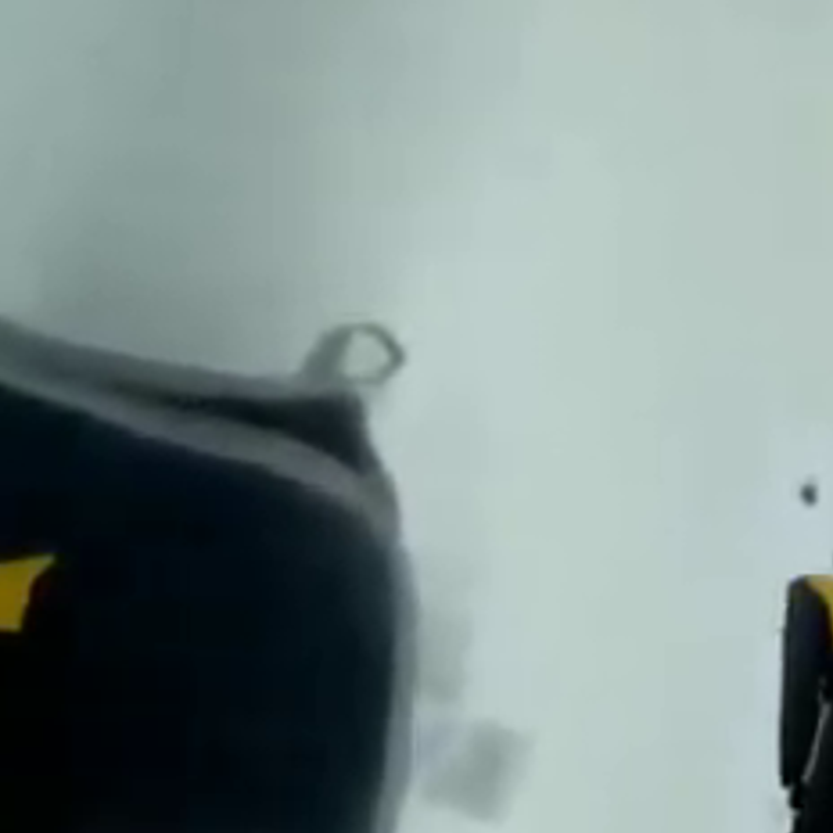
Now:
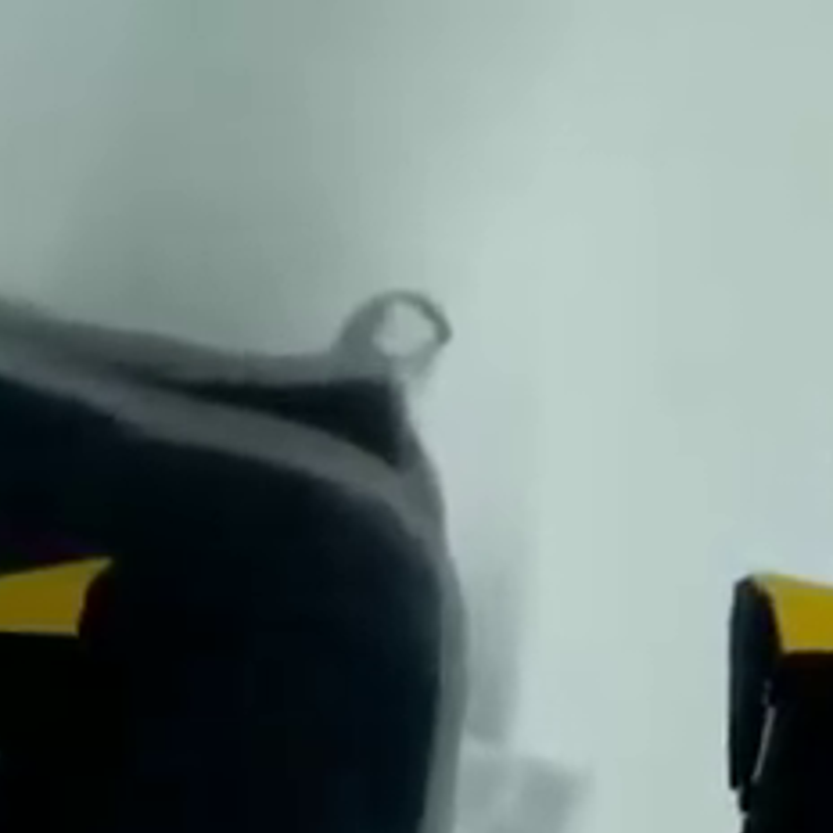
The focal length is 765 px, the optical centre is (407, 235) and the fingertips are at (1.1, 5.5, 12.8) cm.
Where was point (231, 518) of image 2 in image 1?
[211, 507]
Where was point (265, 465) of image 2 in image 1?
[237, 469]
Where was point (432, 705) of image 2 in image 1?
[387, 682]
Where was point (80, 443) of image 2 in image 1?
[78, 451]
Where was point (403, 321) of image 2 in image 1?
[363, 349]
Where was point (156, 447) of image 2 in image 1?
[141, 454]
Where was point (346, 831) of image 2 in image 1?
[313, 795]
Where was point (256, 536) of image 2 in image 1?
[233, 522]
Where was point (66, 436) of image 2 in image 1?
[66, 445]
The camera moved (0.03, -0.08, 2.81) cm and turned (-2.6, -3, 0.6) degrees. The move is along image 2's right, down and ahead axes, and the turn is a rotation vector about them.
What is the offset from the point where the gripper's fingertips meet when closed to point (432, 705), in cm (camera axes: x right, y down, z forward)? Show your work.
Same point in image 1: (387, 682)
Lens distortion: too large to triangulate
Depth: about 14.9 cm
Right of the camera: about 0.6 cm
Down from the camera: about 10.6 cm
From the fingertips = (right, down, depth) - fingertips = (0.6, 10.6, 14.9) - (1.1, 5.5, 12.8) = (-0.5, 5.1, 2.1) cm
Between the fingers? no
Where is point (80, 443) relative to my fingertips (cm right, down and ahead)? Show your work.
Same point in image 1: (78, 451)
Lens distortion: noticeable, but triangulation still works here
Without the rotation = (78, 451) rotated by (2.6, 3, -0.6) degrees = (130, 413)
Disparity in x = 130 - 80 = 50 px
Pixels from centre = 130 - 407 = -277 px
Depth = (focal length * move right - pixels from centre * move ahead) / disparity = (765 * 0.03 - (-277) * 2.81) / 50 = (22.95 - (-778.37)) / 50 = 801.32 / 50 = 16.0 cm
Right of the camera: about -7.5 cm
Down from the camera: about 4.8 cm
From the fingertips = (right, down, depth) - fingertips = (-7.5, 4.8, 16.0) - (1.1, 5.5, 12.8) = (-8.6, -0.7, 3.2) cm
Between the fingers? no
